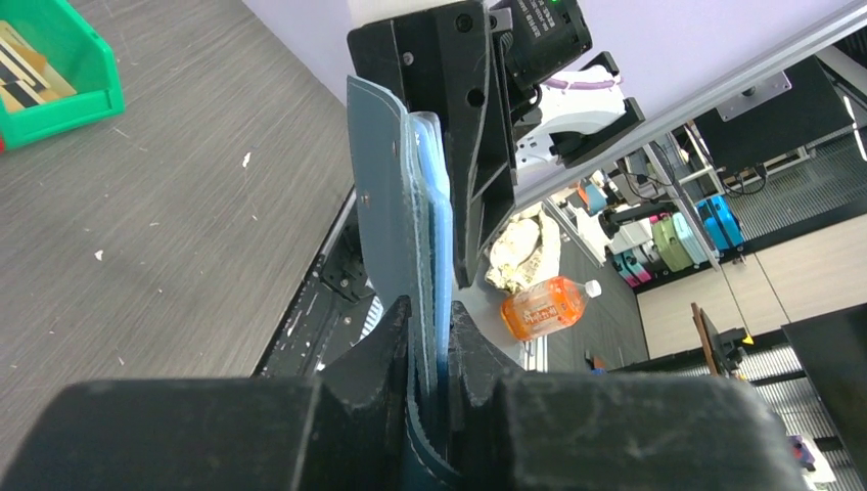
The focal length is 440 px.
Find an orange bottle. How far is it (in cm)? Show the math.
Location: (543, 309)
Edge pixels: (506, 324), (600, 286)
Size in pixels = sqrt((600 - 506)^2 + (324 - 286)^2) = 101 px
True size: about 20.6 cm
Distance = focal length * true size / size in pixels = 440 * 20.6 / 101 = 89.7 cm
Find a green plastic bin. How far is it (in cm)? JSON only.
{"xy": [46, 20], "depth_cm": 42.9}
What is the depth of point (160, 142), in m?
0.520
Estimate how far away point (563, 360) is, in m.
3.100
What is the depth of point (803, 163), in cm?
440.5
